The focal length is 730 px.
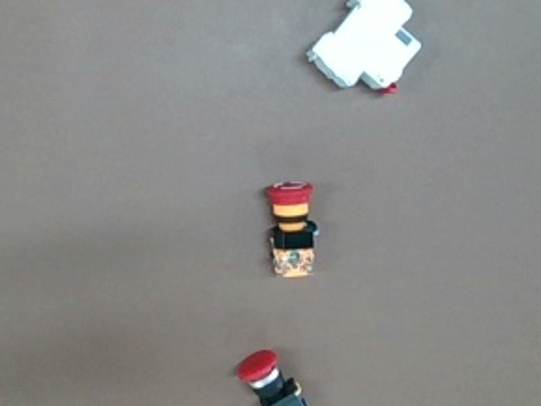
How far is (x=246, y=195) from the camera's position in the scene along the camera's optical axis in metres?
0.633

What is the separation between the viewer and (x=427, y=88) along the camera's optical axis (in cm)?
64.1

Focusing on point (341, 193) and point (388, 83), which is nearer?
point (388, 83)

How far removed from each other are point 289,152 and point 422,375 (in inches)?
9.29

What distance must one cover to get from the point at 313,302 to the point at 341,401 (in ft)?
0.319

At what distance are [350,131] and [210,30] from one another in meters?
0.147

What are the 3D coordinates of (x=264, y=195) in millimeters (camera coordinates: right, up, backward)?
(-6, 6, -636)

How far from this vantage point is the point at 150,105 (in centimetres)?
61.5

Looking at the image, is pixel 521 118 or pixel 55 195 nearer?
pixel 55 195

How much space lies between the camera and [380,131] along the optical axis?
640 mm

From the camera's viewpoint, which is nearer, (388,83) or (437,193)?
(388,83)

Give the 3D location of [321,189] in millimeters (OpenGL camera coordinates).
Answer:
(42, 11, -640)

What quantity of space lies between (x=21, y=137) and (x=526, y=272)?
45.9cm

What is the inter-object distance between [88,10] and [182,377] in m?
0.330

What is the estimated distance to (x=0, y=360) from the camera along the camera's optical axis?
62.3 cm

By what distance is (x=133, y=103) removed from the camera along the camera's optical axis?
24.14 inches

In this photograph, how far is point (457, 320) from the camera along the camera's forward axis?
66.8 cm

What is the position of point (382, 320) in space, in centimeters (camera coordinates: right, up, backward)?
(9.8, -10.6, -66.0)

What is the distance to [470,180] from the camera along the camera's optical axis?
0.655 m

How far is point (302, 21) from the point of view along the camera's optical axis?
62.2cm

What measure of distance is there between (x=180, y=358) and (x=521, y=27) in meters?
0.407
